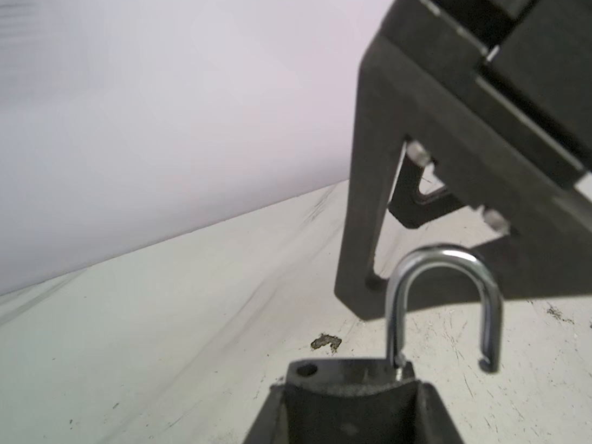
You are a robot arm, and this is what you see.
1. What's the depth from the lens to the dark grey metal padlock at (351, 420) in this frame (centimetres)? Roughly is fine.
9 centimetres
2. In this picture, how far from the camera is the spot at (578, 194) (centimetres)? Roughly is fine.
7 centimetres
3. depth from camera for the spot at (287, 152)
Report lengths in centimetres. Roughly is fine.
61 centimetres
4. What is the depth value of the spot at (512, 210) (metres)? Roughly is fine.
0.07 metres
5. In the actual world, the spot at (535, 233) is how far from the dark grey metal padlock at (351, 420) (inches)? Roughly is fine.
2 inches
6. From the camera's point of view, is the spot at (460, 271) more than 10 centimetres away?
no
